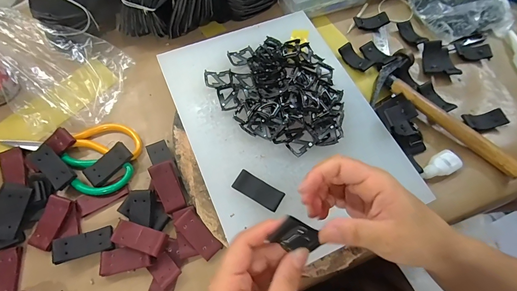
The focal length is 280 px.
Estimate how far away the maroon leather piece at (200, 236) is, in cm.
34.6
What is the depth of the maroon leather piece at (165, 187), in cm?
36.0
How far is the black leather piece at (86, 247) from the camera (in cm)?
33.9
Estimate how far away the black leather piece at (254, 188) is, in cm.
34.5
